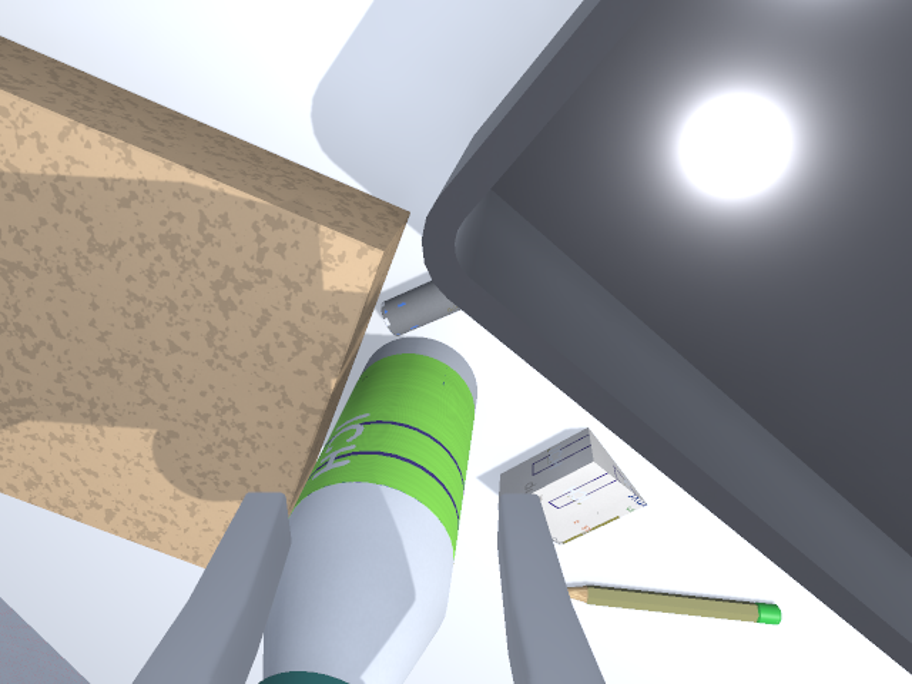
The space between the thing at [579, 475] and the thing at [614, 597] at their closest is 0.9 inches.
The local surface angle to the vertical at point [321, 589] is 20 degrees.
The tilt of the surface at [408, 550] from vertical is 19 degrees.
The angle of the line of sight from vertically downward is 26 degrees.
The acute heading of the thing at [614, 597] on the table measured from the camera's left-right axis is 2 degrees.
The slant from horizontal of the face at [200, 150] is 90 degrees.
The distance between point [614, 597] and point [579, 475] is 3.3 inches.
